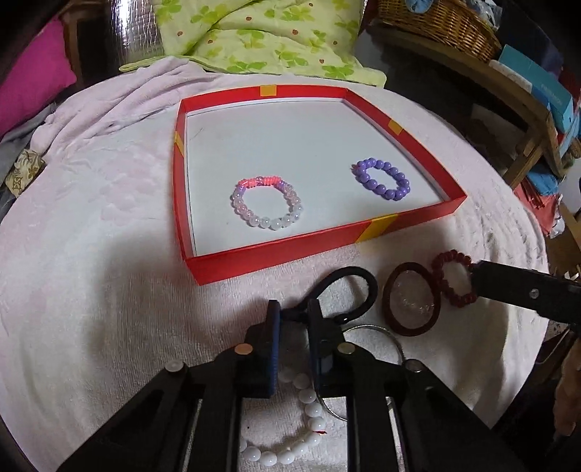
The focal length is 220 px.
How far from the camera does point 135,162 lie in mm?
190

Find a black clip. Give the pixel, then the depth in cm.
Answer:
(348, 290), 14.0 cm

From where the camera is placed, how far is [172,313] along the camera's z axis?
0.391 feet

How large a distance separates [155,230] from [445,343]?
0.24m

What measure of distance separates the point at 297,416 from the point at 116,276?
151mm

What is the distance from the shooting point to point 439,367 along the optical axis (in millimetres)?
115

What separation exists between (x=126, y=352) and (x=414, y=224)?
24.2 cm

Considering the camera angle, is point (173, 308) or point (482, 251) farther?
point (482, 251)

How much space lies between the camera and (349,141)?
0.768 feet

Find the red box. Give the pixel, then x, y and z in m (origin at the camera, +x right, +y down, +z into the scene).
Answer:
(275, 250), at (-0.008, 0.001, 0.126)

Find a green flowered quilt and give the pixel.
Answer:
(261, 36)

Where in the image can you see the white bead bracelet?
(290, 450)

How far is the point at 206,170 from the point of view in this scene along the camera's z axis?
18.2cm

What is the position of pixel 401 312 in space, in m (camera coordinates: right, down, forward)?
(0.075, 0.043, 0.134)

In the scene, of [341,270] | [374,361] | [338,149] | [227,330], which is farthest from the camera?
[338,149]

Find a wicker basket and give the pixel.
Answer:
[435,25]

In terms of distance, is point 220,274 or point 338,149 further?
point 338,149

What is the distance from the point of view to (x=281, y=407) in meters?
0.10

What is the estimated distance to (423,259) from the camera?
160 mm

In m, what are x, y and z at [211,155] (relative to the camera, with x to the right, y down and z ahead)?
(-0.077, -0.092, 0.195)

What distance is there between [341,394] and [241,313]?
3.06 inches

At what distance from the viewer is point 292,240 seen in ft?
0.41

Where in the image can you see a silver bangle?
[382, 330]
